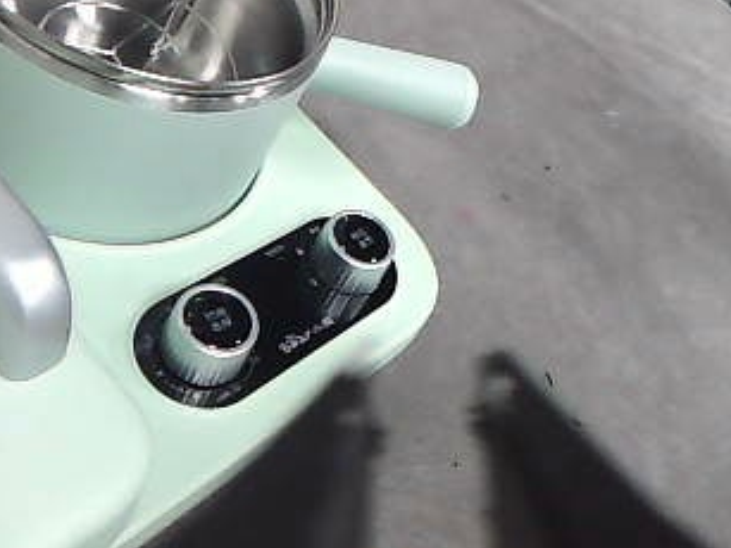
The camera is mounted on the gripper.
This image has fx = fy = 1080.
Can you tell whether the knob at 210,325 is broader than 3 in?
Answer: No
